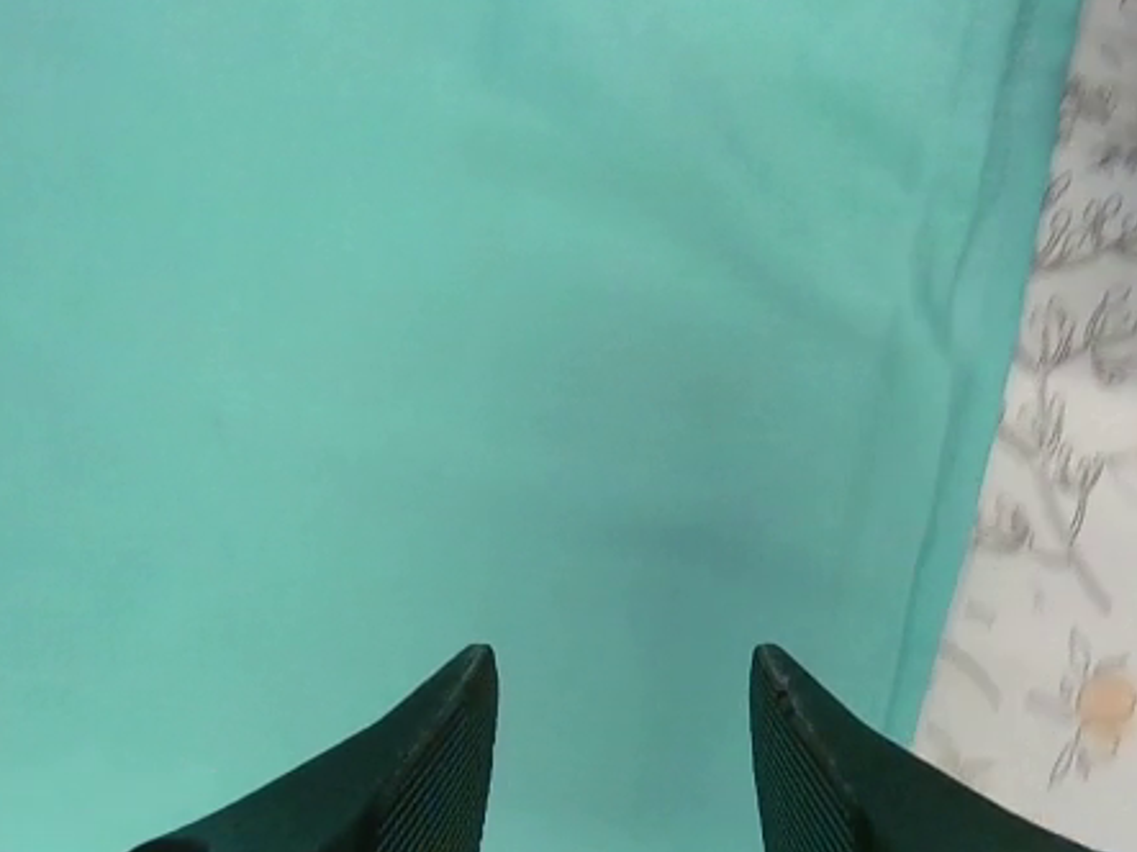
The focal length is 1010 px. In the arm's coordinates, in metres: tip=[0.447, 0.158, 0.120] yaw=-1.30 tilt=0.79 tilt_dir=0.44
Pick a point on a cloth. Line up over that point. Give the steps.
Cloth: pixel (329, 296)
Going straight down, the gripper lands at: (696, 578)
Gap right in the image ≈ -0.093 m
Gap up in the image ≈ 0.069 m
Image right, in the arm's axes = (cos(yaw), sin(yaw)) = (cos(-1.30), sin(-1.30)) = (0.267, -0.964)
Image up, in the arm's axes = (-sin(yaw), cos(yaw)) = (0.964, 0.267)
Move = gap right × image right + gap up × image up = -0.093 × (0.267, -0.964) + 0.069 × (0.964, 0.267) = (0.042, 0.108) m
New position = tip + move = (0.447, 0.158) + (0.042, 0.108) = (0.489, 0.266) m
Length of the move = √(0.042² + 0.108²) = 0.116 m
Lined up to begin with (within 0.02 m)? 0.116 ≥ 0.02, so no
